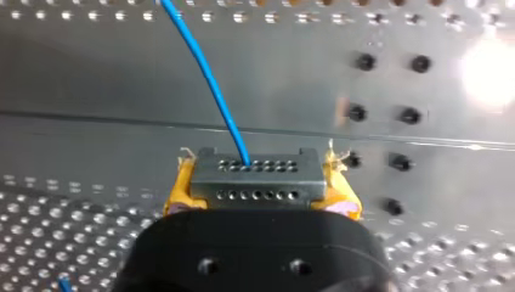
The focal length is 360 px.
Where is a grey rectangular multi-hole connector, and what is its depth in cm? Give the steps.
Pixel: (281, 183)
Edges: (192, 178), (323, 178)
Size in pixels = 323 - 192 = 131 px
Actual size ≈ 4.2 cm
Distance from the camera = focal length * actual size / size in pixels = 360 * 4.2 / 131 = 11.5 cm
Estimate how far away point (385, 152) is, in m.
0.231
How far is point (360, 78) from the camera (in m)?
0.221
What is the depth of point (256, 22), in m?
0.224
